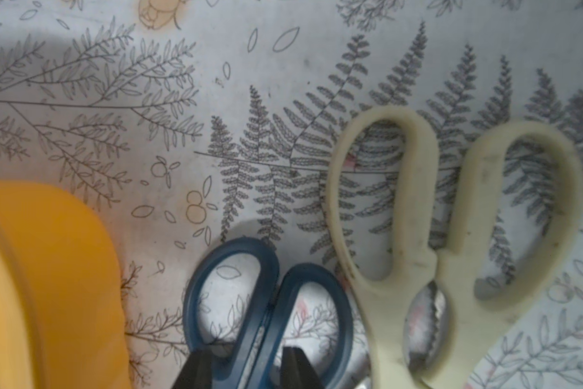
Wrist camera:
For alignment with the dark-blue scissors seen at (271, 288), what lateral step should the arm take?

Right: 0.4 in

